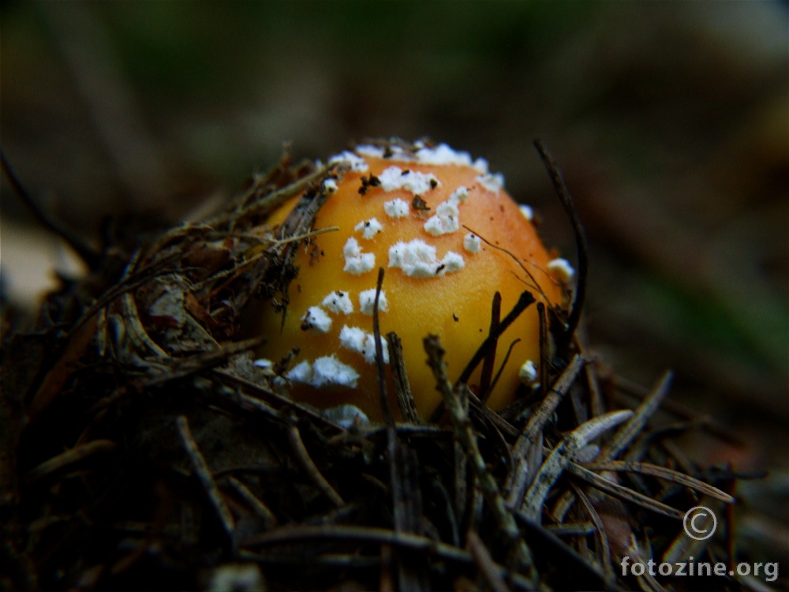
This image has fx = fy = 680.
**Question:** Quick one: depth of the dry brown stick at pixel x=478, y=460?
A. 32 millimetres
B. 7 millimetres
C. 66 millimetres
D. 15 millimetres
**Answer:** C

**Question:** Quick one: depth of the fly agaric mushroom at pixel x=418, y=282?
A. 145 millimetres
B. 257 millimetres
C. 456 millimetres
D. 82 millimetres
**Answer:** D

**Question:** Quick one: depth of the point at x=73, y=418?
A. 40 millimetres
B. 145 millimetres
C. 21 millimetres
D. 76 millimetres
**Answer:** D

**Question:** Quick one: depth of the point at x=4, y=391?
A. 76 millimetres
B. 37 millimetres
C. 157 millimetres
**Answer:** A

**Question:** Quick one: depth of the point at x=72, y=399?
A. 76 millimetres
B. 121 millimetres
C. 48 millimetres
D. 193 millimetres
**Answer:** A

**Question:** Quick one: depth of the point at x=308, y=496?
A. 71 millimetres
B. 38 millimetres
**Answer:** A

